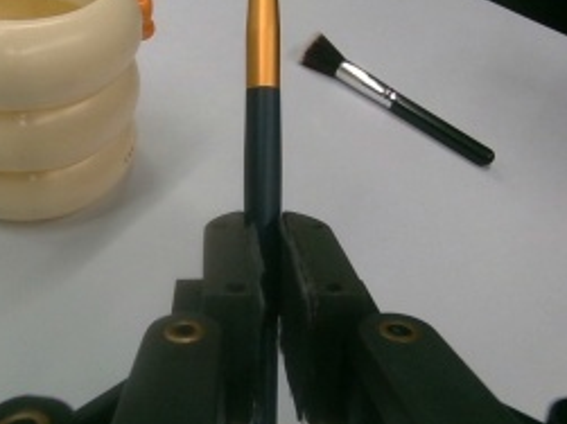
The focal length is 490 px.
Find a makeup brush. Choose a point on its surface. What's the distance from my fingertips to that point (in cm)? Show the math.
Where the fingertips would meet: pixel (258, 255), depth ≈ 11.4 cm
Makeup brush: pixel (324, 59), depth ≈ 34.5 cm
Ahead = object depth - fingertip depth = 34.5 - 11.4 = 23.1 cm
Right of the fingertips ≈ 6.6 cm
Down from the fingertips ≈ -12.3 cm
Total distance = sqrt(ahead^2 + right^2 + down^2) = sqrt(23.1^2 + 6.6^2 + (-12.3)^2) = 27.0 cm
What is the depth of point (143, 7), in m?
0.198
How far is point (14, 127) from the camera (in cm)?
18.3
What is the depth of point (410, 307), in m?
0.238
